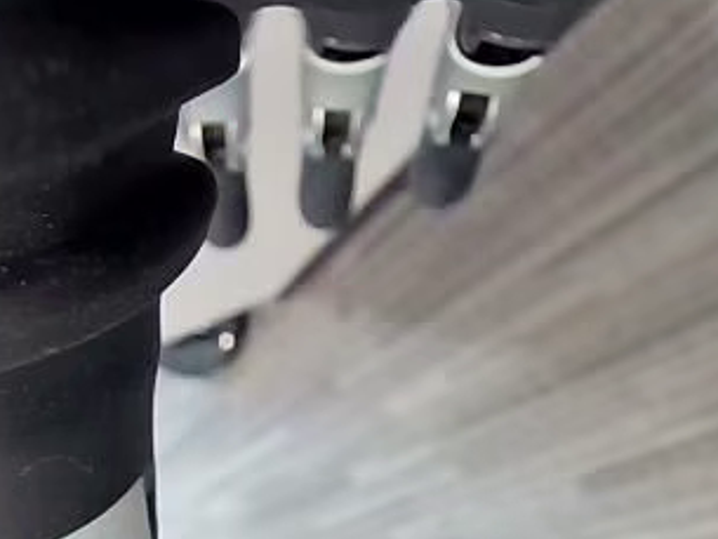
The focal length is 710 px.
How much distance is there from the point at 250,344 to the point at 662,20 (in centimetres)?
68.1

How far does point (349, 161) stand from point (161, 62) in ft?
0.434

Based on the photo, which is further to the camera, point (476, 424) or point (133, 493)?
point (476, 424)

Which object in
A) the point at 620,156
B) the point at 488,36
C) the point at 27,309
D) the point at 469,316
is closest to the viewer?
the point at 27,309

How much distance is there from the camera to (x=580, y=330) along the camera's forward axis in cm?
71.5

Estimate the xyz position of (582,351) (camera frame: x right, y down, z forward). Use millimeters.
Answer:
(215, 83, 720)

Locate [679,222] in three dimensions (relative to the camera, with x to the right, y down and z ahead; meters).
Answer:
(0.262, -0.036, 0.631)

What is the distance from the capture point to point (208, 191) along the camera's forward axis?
75 millimetres

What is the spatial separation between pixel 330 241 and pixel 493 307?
22.7 centimetres

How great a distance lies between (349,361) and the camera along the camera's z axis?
93.2 cm

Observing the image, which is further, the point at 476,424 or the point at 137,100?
the point at 476,424

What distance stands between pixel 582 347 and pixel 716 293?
0.131 meters

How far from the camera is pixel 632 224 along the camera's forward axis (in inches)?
25.77

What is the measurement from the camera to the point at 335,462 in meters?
1.016

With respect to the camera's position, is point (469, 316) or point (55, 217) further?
point (469, 316)

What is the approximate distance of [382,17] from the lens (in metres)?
0.143

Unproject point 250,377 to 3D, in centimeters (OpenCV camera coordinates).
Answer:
(-16.7, 17.0, 108.5)

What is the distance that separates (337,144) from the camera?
189 millimetres

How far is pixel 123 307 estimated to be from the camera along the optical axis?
6.2cm

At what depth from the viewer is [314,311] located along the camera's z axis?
0.946 m

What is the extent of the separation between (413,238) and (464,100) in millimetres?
628

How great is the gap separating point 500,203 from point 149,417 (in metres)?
0.674

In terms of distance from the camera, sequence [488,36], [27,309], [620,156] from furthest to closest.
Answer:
[620,156]
[488,36]
[27,309]
